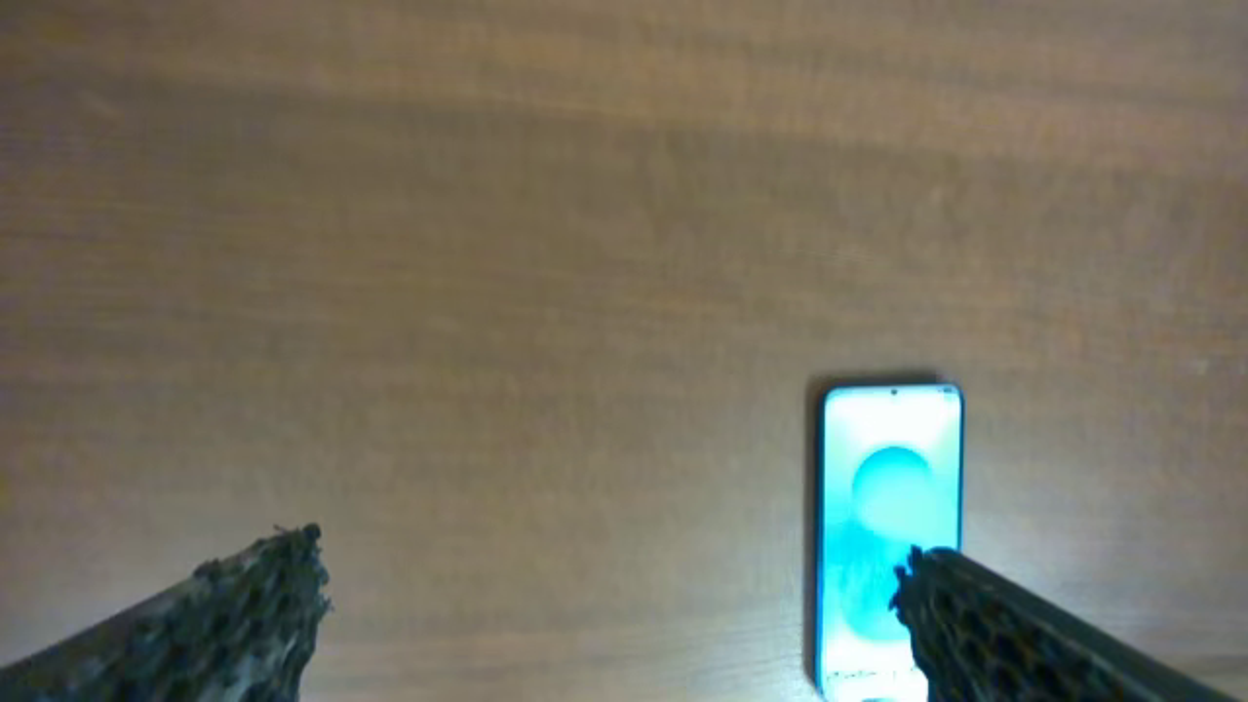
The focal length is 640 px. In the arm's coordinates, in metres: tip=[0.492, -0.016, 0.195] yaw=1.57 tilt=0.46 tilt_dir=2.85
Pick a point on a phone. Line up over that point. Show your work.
Phone: pixel (890, 426)
Going straight down, the gripper lands at: (561, 418)
Gap right in the image ≈ 0.160 m
Gap up in the image ≈ -0.004 m
Image right, in the arm's axes = (cos(yaw), sin(yaw)) = (cos(1.57), sin(1.57)) = (0.001, 1.000)
Image up, in the arm's axes = (-sin(yaw), cos(yaw)) = (-1.000, 0.001)
Move = gap right × image right + gap up × image up = 0.160 × (0.001, 1.000) + (-0.004) × (-1.000, 0.001) = (0.004, 0.160) m
Target = tip + move = (0.492, -0.016) + (0.004, 0.160) = (0.496, 0.144) m
Distance to move = √(0.004² + 0.160²) = 0.160 m
Lined up before moving (within 0.02 m)? 0.160 ≥ 0.02, so no
